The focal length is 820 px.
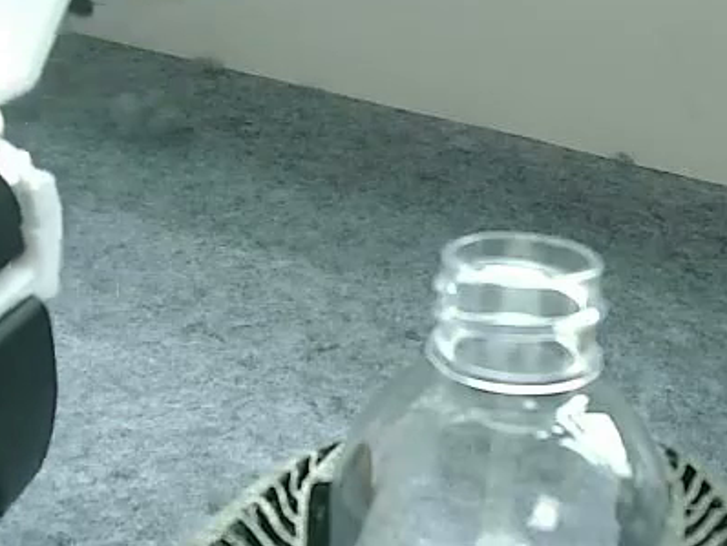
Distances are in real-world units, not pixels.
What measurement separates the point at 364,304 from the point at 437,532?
0.233 m

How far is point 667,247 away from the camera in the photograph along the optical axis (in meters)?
0.382

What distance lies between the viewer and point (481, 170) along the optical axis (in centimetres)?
43.0

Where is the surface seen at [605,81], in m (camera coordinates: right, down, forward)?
(0.129, -0.103, 0.432)

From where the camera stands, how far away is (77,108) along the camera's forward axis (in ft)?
1.488

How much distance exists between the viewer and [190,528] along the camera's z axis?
0.817 ft

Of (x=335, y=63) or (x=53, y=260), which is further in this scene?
(x=335, y=63)

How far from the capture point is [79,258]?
1.152 feet

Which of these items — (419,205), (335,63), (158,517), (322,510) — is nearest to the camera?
(322,510)

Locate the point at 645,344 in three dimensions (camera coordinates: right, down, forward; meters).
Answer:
(0.115, 0.029, 0.325)

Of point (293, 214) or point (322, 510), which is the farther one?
point (293, 214)

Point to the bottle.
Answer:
[517,307]

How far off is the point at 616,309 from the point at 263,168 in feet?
0.612

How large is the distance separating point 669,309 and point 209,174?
0.225 meters

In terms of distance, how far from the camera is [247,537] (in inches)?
4.25

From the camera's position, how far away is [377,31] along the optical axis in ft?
1.524

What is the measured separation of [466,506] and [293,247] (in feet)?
0.878

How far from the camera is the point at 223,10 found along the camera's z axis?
1.616 ft
